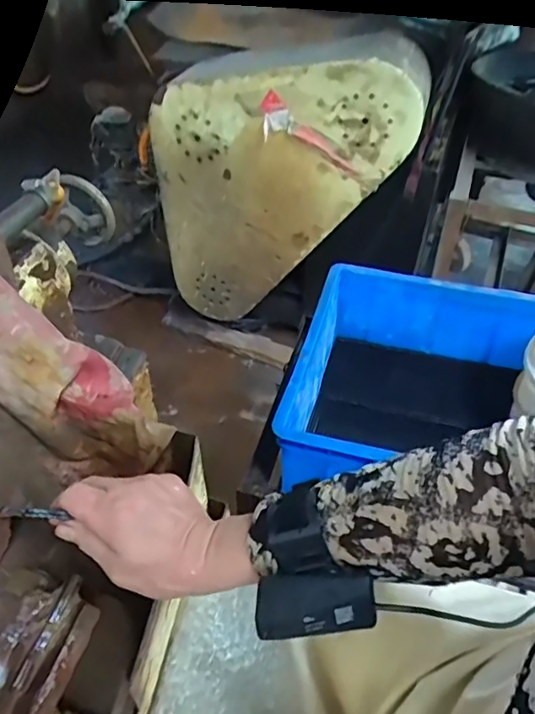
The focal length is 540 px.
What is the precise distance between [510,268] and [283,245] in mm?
1298

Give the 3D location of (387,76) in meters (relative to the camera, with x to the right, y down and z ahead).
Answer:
(0.234, -0.546, 1.056)

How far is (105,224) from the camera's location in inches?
33.29

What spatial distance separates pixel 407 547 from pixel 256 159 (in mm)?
1076

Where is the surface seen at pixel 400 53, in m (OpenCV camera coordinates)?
(0.270, -0.615, 1.101)

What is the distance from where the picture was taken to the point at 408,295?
841 millimetres

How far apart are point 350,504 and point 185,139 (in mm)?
1135

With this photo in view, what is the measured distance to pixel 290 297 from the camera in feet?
5.809

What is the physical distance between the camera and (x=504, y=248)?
206.9 centimetres

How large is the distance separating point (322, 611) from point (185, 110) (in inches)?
45.34

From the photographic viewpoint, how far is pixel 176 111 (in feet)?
4.009

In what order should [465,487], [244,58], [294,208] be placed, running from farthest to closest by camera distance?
[294,208] > [244,58] > [465,487]

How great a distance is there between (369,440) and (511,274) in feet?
5.979

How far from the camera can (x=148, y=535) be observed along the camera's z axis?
37.2 centimetres

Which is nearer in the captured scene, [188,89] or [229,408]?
[188,89]

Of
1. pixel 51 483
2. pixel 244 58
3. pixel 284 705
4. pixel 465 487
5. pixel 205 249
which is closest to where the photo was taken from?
pixel 465 487

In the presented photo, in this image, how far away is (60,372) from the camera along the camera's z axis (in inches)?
19.48

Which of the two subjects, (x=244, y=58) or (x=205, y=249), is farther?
(x=205, y=249)

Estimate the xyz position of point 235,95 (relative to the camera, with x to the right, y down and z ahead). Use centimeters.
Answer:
(-6.7, -54.9, 114.1)

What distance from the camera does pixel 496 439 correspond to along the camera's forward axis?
30.5 centimetres

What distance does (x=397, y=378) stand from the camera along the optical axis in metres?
0.880

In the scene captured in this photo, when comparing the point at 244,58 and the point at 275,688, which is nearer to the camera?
the point at 275,688

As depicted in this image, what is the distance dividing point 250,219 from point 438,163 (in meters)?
0.481
